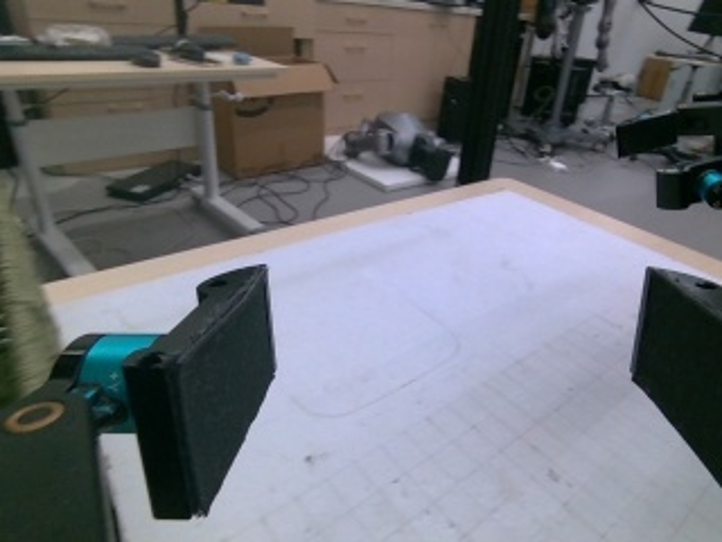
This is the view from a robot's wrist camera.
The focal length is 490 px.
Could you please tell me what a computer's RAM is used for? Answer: RAM temporarily holds the data and programs that the computer is currently using.
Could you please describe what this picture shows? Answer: It shows the open black jaws of a gripper above a table with a white surface, in a cluttered room with a desk, drawers, a cardboard box and cables on the floor.
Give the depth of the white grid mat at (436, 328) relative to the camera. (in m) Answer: 0.41
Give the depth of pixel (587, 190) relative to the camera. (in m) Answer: 2.67
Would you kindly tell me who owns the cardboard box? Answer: Sorry, the photo can't show that.
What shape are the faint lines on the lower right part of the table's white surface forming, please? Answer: They form a grid of small four-sided cells.
